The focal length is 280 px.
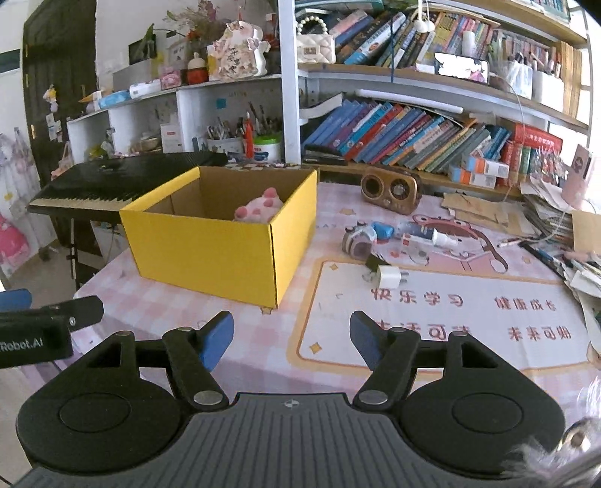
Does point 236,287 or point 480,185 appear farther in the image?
point 480,185

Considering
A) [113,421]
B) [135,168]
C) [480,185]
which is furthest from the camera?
[135,168]

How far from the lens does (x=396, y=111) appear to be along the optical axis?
677 mm

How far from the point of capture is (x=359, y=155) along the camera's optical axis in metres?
0.773

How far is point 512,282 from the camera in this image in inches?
14.17

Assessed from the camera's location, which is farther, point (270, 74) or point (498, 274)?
point (270, 74)

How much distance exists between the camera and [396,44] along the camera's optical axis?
22.69 inches

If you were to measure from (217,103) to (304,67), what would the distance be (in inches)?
20.44

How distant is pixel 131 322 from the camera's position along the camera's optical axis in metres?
0.322

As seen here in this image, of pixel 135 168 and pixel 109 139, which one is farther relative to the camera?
pixel 109 139

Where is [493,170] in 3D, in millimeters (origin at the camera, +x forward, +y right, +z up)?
(611, 571, 220)

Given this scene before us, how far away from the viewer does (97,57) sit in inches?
39.21

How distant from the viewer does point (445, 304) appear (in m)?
0.335

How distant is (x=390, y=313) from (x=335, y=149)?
57.2 centimetres

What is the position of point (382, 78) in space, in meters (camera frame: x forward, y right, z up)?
(0.655, 0.263, 0.482)

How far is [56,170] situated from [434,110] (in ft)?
6.705

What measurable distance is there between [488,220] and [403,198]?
0.234 meters

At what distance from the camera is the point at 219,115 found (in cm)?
102.5

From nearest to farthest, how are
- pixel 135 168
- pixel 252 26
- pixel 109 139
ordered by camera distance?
1. pixel 252 26
2. pixel 135 168
3. pixel 109 139

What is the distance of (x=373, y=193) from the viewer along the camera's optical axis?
0.601 m

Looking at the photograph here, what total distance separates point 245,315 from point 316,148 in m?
0.578

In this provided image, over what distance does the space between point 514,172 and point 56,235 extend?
3158 mm

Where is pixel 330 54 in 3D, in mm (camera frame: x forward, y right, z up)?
(592, 105, 501)
